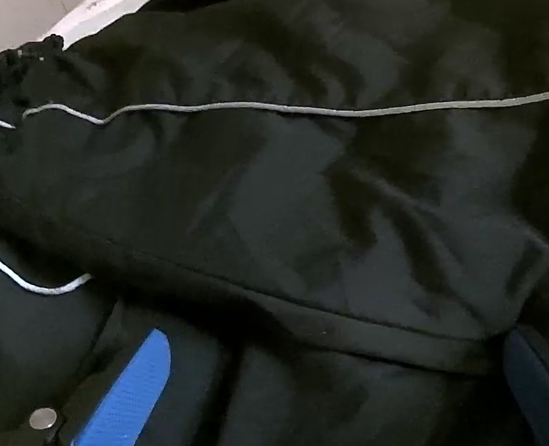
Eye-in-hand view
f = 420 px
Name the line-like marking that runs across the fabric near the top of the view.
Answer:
Thin white or light grey piping
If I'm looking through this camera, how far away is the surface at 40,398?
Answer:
~126 mm
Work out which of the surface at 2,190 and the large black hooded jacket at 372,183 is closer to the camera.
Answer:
the large black hooded jacket at 372,183
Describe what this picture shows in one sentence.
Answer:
A black garment with thin pale piping lies spread out and wrinkled, with blue gripper fingers reaching in at the bottom corners.
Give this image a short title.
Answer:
Gripper over a black piped garment
